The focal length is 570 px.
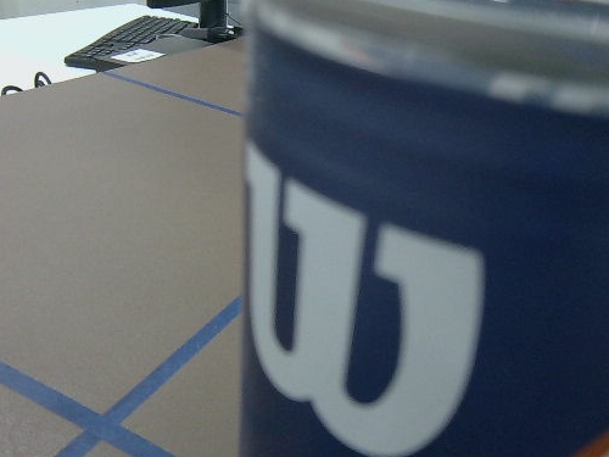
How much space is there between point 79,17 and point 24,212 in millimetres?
1166

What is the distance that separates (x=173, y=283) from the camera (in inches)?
14.13

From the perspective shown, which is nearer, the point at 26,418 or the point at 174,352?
the point at 26,418

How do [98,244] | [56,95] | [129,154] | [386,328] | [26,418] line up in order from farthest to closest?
[56,95]
[129,154]
[98,244]
[26,418]
[386,328]

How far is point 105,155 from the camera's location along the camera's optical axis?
1.674ft

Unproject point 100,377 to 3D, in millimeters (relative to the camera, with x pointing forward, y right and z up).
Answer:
(287, -102, -75)

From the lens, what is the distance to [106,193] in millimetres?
451

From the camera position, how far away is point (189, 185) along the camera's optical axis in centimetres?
47.6

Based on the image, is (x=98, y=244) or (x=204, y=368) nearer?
(x=204, y=368)

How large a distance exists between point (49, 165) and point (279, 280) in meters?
0.37

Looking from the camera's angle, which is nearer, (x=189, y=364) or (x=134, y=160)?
(x=189, y=364)

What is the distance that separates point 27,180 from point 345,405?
0.39m

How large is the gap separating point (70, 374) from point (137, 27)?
1168 millimetres

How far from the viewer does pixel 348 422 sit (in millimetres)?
149

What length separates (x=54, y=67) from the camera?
3.421 ft

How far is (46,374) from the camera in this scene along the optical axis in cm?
28.5

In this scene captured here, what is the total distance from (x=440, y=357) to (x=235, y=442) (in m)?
0.15

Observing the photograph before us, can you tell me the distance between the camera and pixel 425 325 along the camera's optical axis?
0.15 metres

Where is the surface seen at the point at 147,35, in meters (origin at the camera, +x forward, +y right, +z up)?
(1.237, -0.335, 0.413)

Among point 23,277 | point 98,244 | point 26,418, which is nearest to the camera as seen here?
point 26,418

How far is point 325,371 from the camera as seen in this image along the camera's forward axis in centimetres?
15.5

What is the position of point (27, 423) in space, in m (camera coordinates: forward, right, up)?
(0.259, -0.125, -0.088)

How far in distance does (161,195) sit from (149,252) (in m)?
0.08
